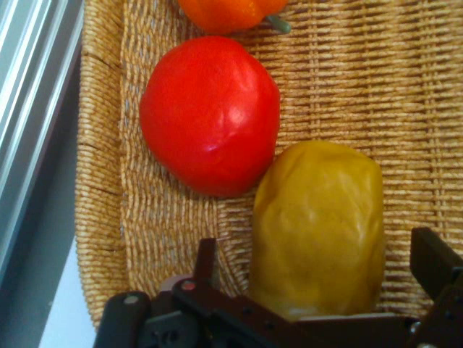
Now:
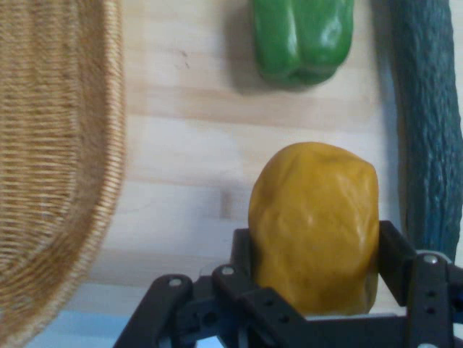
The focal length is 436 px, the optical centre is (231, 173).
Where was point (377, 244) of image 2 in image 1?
moved
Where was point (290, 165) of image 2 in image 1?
moved
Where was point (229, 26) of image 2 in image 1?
out of view
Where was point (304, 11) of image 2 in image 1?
out of view
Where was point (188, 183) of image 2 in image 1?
out of view
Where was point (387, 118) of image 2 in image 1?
out of view
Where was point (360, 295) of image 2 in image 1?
moved
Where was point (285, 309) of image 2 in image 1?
on the gripper
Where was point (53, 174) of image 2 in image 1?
out of view
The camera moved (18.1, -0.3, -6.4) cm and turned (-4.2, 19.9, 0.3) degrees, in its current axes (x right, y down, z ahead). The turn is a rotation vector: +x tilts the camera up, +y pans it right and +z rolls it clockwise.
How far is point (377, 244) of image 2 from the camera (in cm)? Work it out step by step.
Same point in image 1: it moved, so can't triangulate
Depth ≈ 16.3 cm
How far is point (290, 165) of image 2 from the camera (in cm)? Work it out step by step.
Same point in image 1: it moved, so can't triangulate
Depth ≈ 17.0 cm
